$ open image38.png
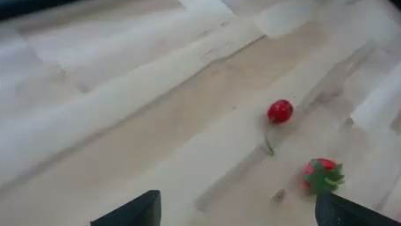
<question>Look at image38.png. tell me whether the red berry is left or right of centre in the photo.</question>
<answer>Right</answer>
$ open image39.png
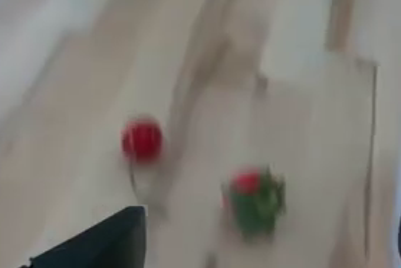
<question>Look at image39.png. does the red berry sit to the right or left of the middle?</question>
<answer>Left</answer>
